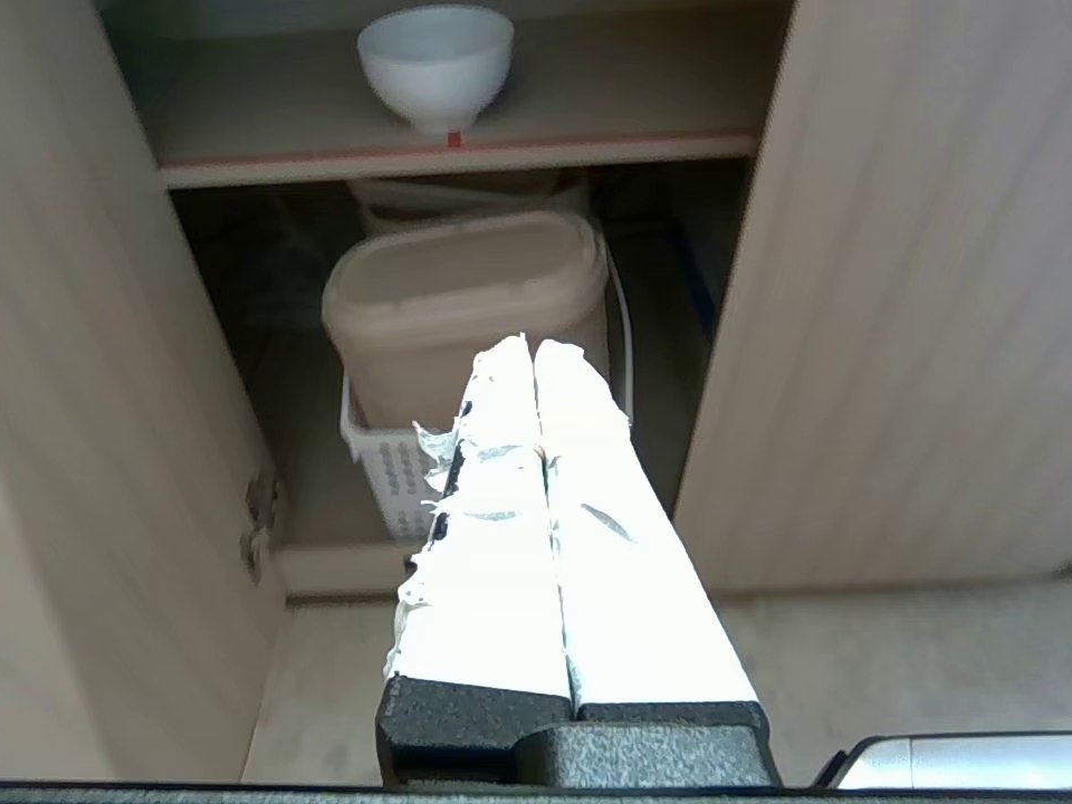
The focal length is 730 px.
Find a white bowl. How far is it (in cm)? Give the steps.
Pixel: (462, 63)
Edge pixels: (363, 69), (508, 69)
Span in pixels = 508 - 363 = 145 px
True span: about 10.3 cm
Distance = focal length * true span / span in pixels = 730 * 10.3 / 145 = 51.9 cm
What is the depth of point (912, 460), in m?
0.607
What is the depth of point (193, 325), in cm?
58.3
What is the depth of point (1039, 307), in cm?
49.0
